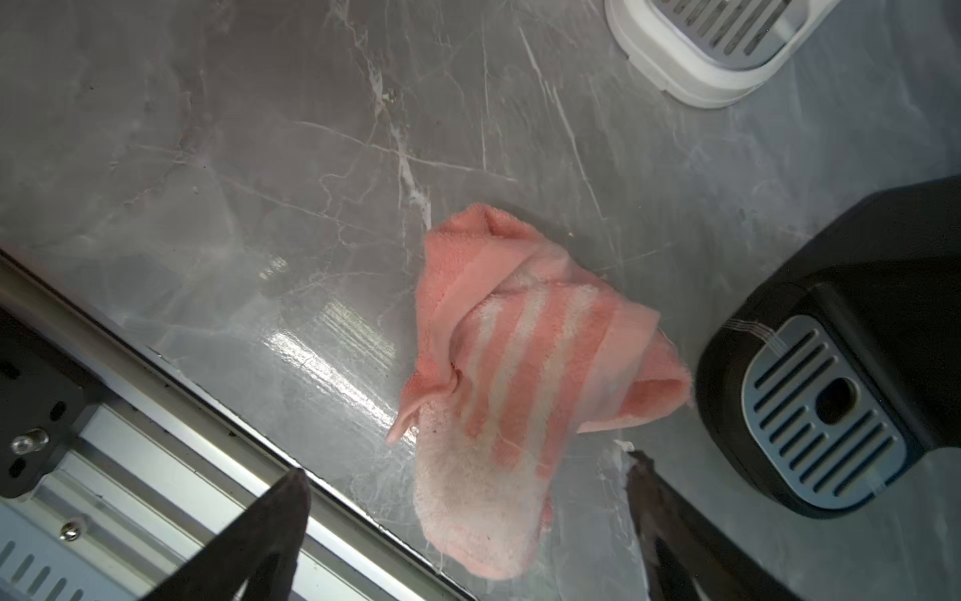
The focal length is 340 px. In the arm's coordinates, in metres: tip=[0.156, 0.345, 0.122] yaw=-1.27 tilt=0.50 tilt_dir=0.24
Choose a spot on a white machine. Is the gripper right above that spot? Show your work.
White machine: pixel (708, 48)
Where the gripper would land: (467, 419)
Offset right in the image ≈ 0.141 m
Offset up in the image ≈ 0.189 m
Image right, in the arm's axes = (cos(yaw), sin(yaw)) = (cos(-1.27), sin(-1.27)) = (0.296, -0.955)
Image up, in the arm's axes = (-sin(yaw), cos(yaw)) = (0.955, 0.296)
Move = offset right × image right + offset up × image up = 0.141 × (0.296, -0.955) + 0.189 × (0.955, 0.296) = (0.222, -0.079) m
New position = tip + move = (0.156, 0.345) + (0.222, -0.079) = (0.378, 0.266) m
Distance to move = √(0.222² + (-0.079)²) = 0.236 m
Lined up (within 0.02 m)? 0.236 ≥ 0.02, so no
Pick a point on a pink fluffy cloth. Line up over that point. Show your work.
Pink fluffy cloth: pixel (545, 359)
Where the gripper would land: (467, 419)
Offset right in the image ≈ 0.033 m
Offset up in the image ≈ 0.026 m
Image right, in the arm's axes = (cos(yaw), sin(yaw)) = (cos(-1.27), sin(-1.27)) = (0.296, -0.955)
Image up, in the arm's axes = (-sin(yaw), cos(yaw)) = (0.955, 0.296)
Move = offset right × image right + offset up × image up = 0.033 × (0.296, -0.955) + 0.026 × (0.955, 0.296) = (0.035, -0.024) m
New position = tip + move = (0.156, 0.345) + (0.035, -0.024) = (0.191, 0.321) m
Distance to move = √(0.035² + (-0.024)²) = 0.042 m
Already lined up (within 0.02 m)? 0.042 ≥ 0.02, so no
